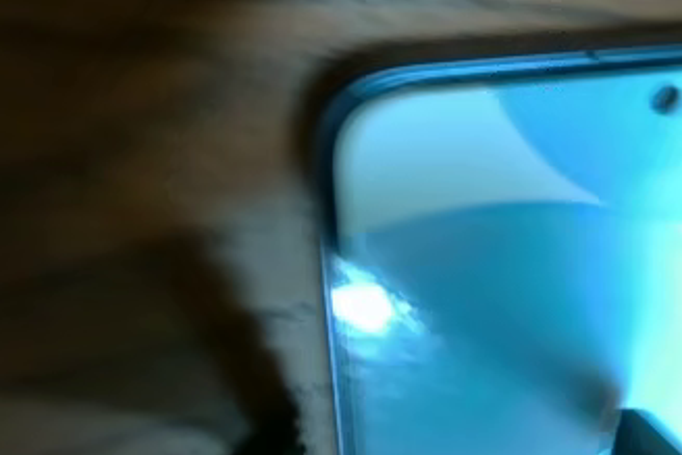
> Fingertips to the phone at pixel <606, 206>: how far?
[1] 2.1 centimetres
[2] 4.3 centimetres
2
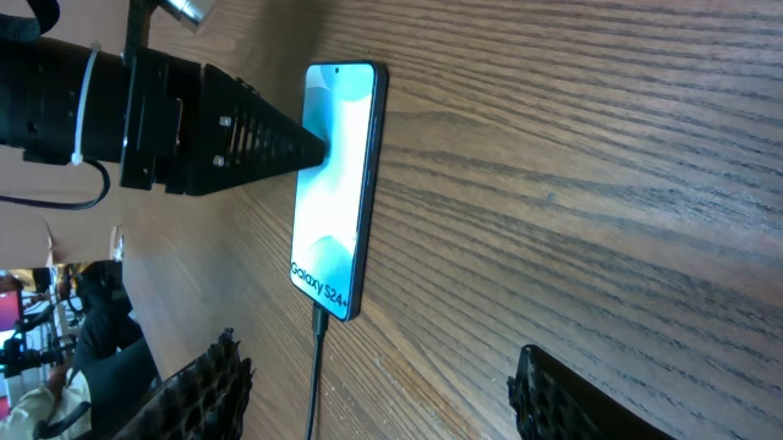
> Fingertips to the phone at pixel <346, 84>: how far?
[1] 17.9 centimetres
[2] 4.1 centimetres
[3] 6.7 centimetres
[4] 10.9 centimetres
1
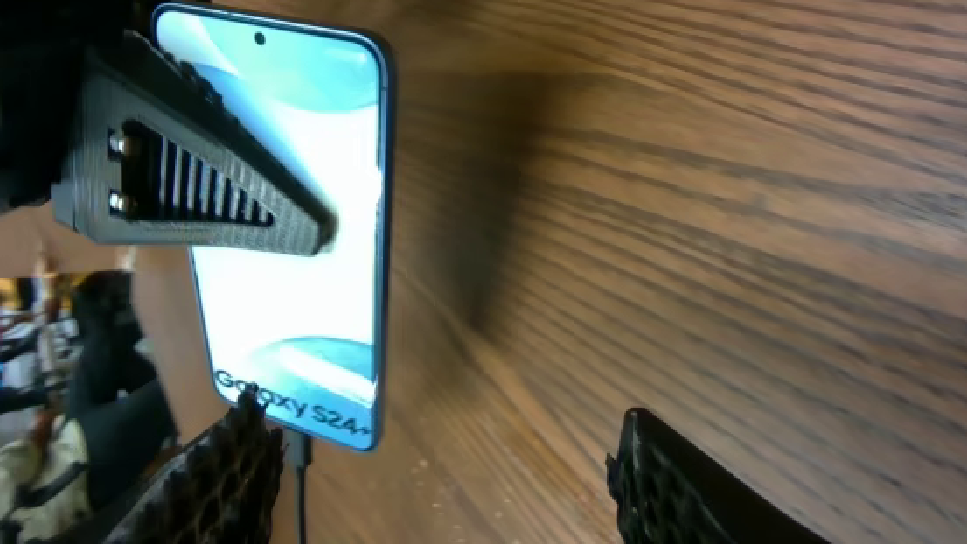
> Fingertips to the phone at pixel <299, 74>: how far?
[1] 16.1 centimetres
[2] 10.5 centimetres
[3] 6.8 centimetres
2
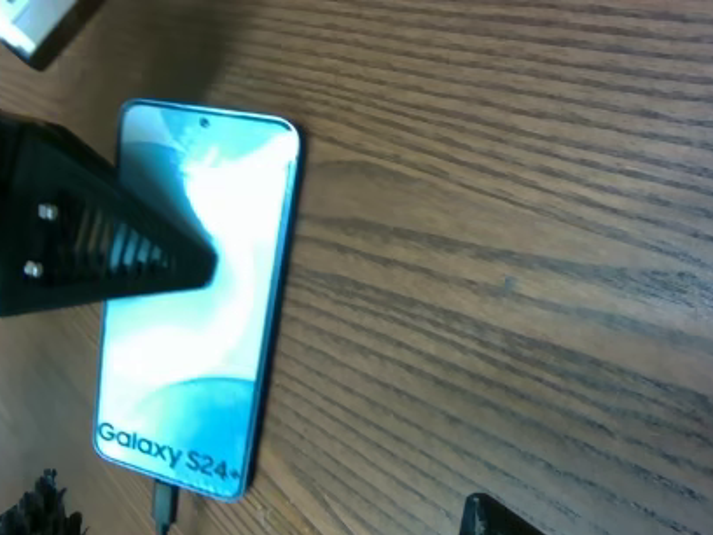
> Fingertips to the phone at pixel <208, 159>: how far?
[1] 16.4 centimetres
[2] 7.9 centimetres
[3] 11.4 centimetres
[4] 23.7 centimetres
1
